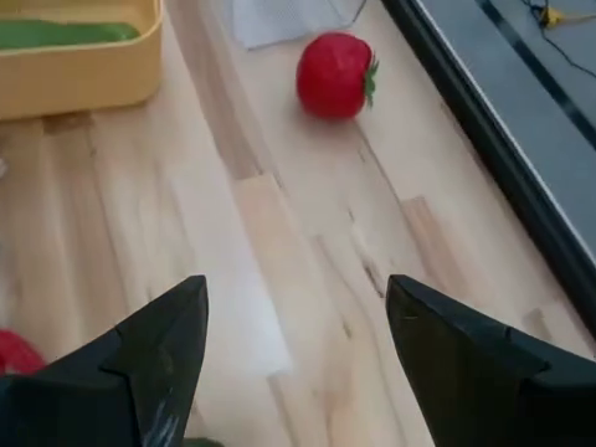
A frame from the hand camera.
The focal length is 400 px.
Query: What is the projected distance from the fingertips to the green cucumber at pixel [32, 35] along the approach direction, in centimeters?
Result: 26.1
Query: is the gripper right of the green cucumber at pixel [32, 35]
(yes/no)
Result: yes
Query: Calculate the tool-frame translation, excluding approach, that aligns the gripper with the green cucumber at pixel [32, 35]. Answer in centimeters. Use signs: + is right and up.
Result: (-19.9, 8.7)
